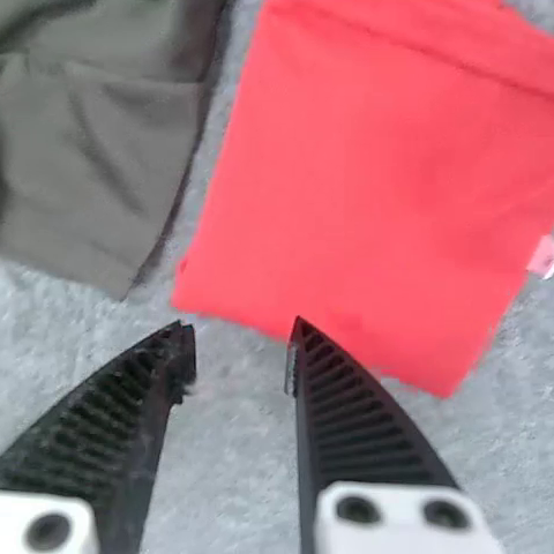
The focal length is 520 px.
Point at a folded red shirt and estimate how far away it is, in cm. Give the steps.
Location: (394, 174)
Endpoints: (231, 118), (553, 226)
Size in the image = sqrt((553 - 231)^2 + (226 - 118)^2) = 340 px
Actual size ≈ 14.3 cm
Depth = focal length * actual size / size in the image = 520 * 14.3 / 340 = 21.9 cm
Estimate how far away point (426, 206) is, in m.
0.224
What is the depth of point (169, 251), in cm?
24.3
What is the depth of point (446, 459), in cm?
30.1
